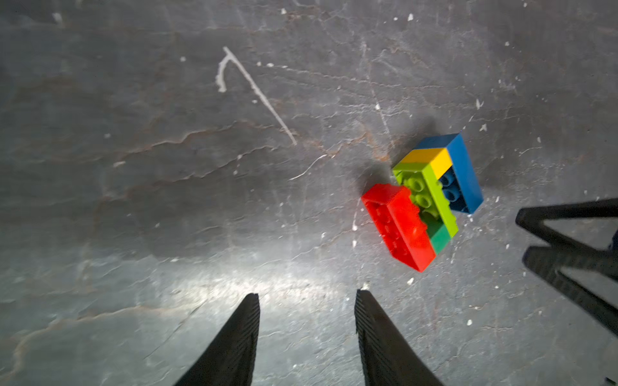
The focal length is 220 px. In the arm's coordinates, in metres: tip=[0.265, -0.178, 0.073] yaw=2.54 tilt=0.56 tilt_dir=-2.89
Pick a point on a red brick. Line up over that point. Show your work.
Red brick: pixel (397, 223)
Spot straight below the gripper: (274, 257)
Error right in the picture ≈ 0.082 m
Error up in the picture ≈ 0.021 m
Picture right, in the arm's axes = (cos(yaw), sin(yaw)) = (cos(2.54), sin(2.54)) = (-0.824, 0.566)
Picture up, in the arm's axes = (-sin(yaw), cos(yaw)) = (-0.566, -0.824)
Move = error right × picture right + error up × picture up = 0.082 × (-0.824, 0.566) + 0.021 × (-0.566, -0.824) = (-0.079, 0.029) m
Target = tip + move = (0.265, -0.178) + (-0.079, 0.029) = (0.186, -0.149) m
Length of the move = √((-0.079)² + 0.029²) = 0.084 m
Lined up before the move (within 0.02 m)? 0.084 ≥ 0.02, so no
